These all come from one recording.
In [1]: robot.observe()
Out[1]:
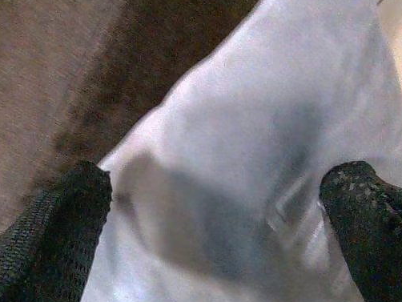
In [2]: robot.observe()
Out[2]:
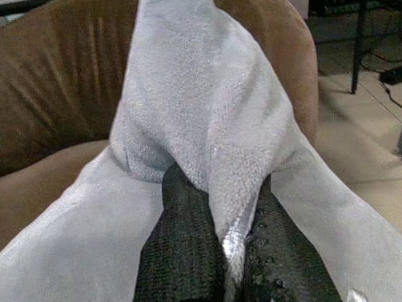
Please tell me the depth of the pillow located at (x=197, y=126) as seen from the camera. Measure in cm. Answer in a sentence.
Its depth is about 8.7 centimetres.
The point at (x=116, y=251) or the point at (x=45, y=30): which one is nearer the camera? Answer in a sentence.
The nearer one is the point at (x=116, y=251).
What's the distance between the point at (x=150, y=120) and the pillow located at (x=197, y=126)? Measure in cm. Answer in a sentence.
They're about 1.8 centimetres apart.
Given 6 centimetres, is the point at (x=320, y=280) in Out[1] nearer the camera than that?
No.
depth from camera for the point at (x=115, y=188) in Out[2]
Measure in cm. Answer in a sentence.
The depth is 11.6 centimetres.
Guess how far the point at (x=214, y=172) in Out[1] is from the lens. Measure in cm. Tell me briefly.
10.4 centimetres.
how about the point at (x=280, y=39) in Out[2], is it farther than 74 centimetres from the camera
No.
